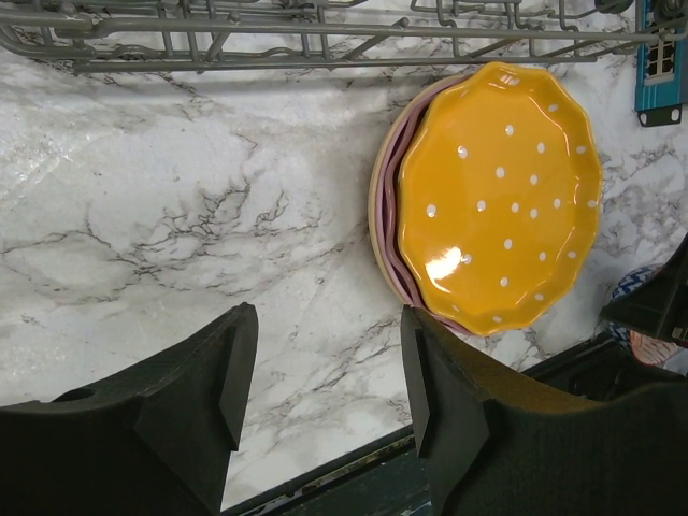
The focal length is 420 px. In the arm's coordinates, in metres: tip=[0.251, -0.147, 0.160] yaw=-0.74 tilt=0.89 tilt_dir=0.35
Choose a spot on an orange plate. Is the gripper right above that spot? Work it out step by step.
Orange plate: pixel (500, 177)
Spot straight below the gripper: (226, 269)
Error right in the image: about 0.193 m
Error up in the image: about 0.063 m
Image right, in the arm's axes = (cos(yaw), sin(yaw)) = (cos(-0.74), sin(-0.74)) = (0.738, -0.674)
Image up, in the arm's axes = (-sin(yaw), cos(yaw)) = (0.674, 0.738)
Move = error right * image right + error up * image up = 0.193 * (0.738, -0.674) + 0.063 * (0.674, 0.738) = (0.185, -0.084) m
Goal = tip + move = (0.251, -0.147) + (0.185, -0.084) = (0.436, -0.231) m
Length of the move = sqrt(0.185^2 + (-0.084)^2) = 0.203 m
Lined up (within 0.02 m)? 0.203 >= 0.02, so no
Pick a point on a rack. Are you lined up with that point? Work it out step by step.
Rack: pixel (94, 34)
Spot straight below the gripper: (226, 269)
Error right in the image: about -0.068 m
Error up in the image: about 0.128 m
Image right, in the arm's axes = (cos(yaw), sin(yaw)) = (cos(-0.74), sin(-0.74)) = (0.738, -0.674)
Image up, in the arm's axes = (-sin(yaw), cos(yaw)) = (0.674, 0.738)
Move = error right * image right + error up * image up = -0.068 * (0.738, -0.674) + 0.128 * (0.674, 0.738) = (0.036, 0.140) m
Goal = tip + move = (0.251, -0.147) + (0.036, 0.140) = (0.287, -0.007) m
Length of the move = sqrt(0.036^2 + 0.140^2) = 0.145 m
Lined up (within 0.02 m)? 0.145 >= 0.02, so no
